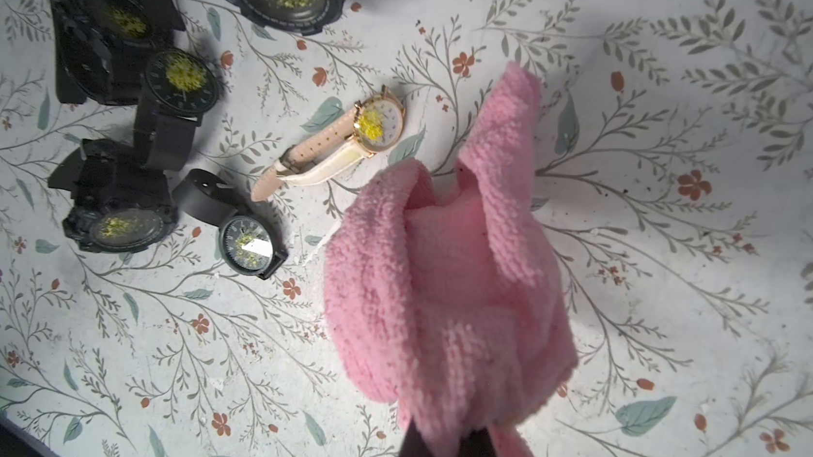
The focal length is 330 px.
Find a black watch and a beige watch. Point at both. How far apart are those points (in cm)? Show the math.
Black watch: pixel (205, 196), depth ≈ 21.1 cm
Beige watch: pixel (366, 130), depth ≈ 18.7 cm
Gap across the image ≈ 11.6 cm
Depth gap = 21.1 - 18.7 = 2.4 cm
Total distance = √(gap across the image² + depth gap²) = √(11.6² + 2.4²) = 11.8 cm
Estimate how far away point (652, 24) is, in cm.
17.0
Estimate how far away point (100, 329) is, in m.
0.28
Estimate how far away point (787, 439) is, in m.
0.17
